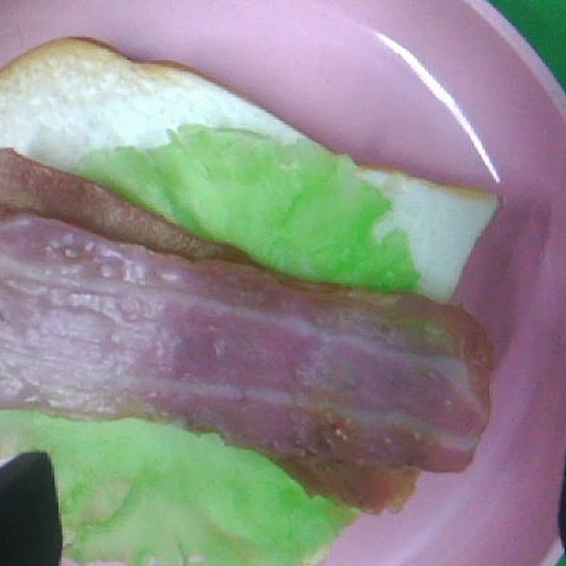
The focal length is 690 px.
the bread at (71,98) offset left or right of the fingertips - left 5.4 centimetres
Up/down (gripper camera) from the gripper axis to the bread at (71,98) - up
